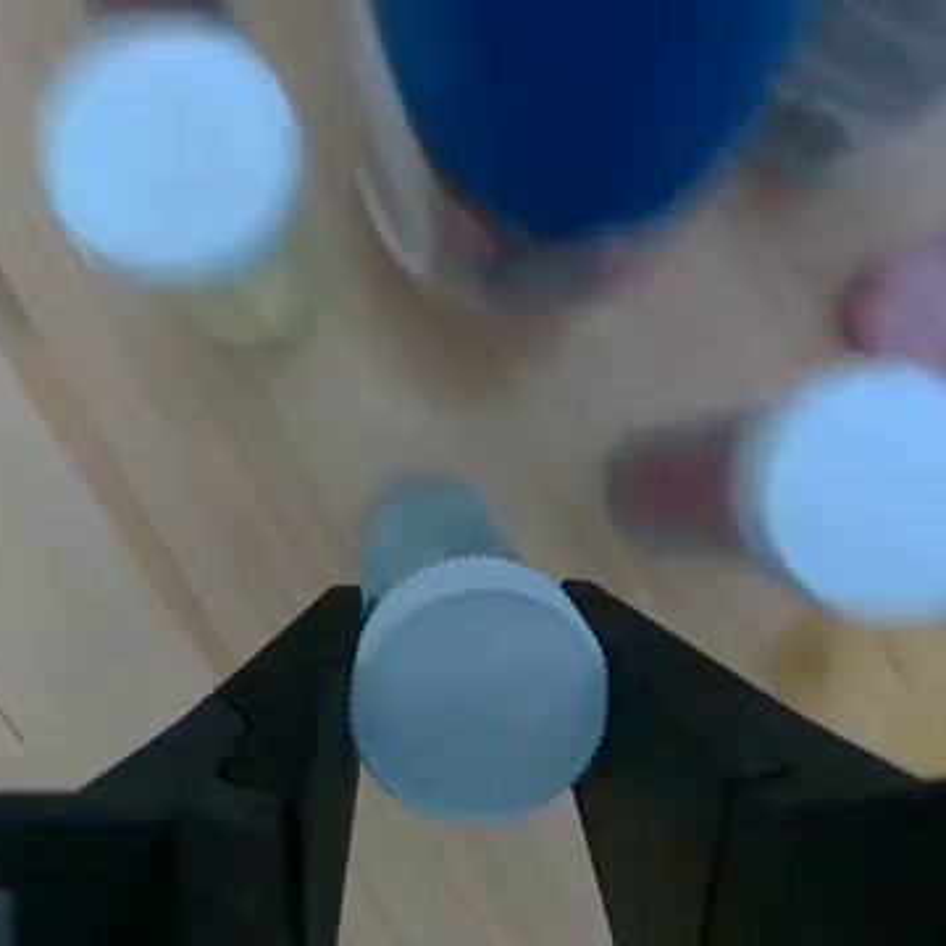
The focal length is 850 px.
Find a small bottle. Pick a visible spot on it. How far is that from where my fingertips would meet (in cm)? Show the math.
Where the fingertips would meet: pixel (454, 621), depth ≈ 10.9 cm
Small bottle: pixel (847, 484), depth ≈ 8.5 cm
Ahead = object depth - fingertip depth = 8.5 - 10.9 = -2.4 cm
Right of the fingertips ≈ 3.7 cm
Down from the fingertips ≈ -1.8 cm
Straight-line distance = √(ahead² + right² + down²) = √((-2.4)² + 3.7² + (-1.8)²) = 4.8 cm
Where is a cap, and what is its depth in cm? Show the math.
Pixel: (479, 658)
Edges: (478, 558), (478, 821)
Apparent size = 821 - 558 = 263 px
Real size ≈ 2.6 cm
Depth = focal length · real size / apparent size = 850 · 2.6 / 263 = 8.4 cm
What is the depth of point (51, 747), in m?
0.192
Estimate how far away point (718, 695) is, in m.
0.074
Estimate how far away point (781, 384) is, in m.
0.148
